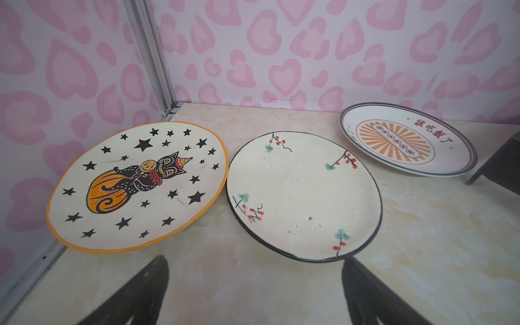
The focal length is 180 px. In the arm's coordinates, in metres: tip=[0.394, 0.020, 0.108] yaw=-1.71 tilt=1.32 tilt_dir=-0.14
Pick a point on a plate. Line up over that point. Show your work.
Plate: at (139, 186)
Spot straight below the gripper: (249, 316)
Error right in the image: about -0.151 m
Error up in the image: about 0.131 m
Image right, in the arm's axes = (cos(yaw), sin(yaw)) = (cos(-1.71), sin(-1.71)) = (-0.139, -0.990)
Image up, in the arm's axes = (-sin(yaw), cos(yaw)) = (0.990, -0.139)
Move = error right * image right + error up * image up = -0.151 * (-0.139, -0.990) + 0.131 * (0.990, -0.139) = (0.151, 0.131) m
Goal = tip + move = (0.394, 0.020) + (0.151, 0.131) = (0.545, 0.151) m
Distance to move = sqrt(0.151^2 + 0.131^2) = 0.200 m
Lined up already (within 0.02 m)? 0.200 >= 0.02, so no
